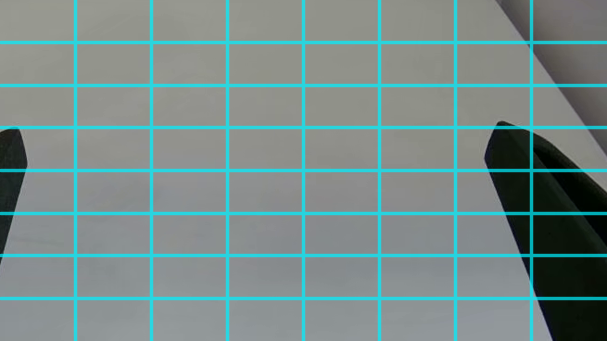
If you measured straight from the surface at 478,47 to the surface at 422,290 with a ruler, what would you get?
31.8 centimeters

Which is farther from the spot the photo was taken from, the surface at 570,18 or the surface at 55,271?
the surface at 570,18

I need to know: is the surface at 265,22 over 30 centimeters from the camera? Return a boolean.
true

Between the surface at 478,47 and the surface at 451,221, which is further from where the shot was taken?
the surface at 478,47

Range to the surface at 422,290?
35.1 centimeters

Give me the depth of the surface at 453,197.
41.7 centimeters

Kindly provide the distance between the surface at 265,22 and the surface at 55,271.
35.4 centimeters

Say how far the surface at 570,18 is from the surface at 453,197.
24.9 centimeters

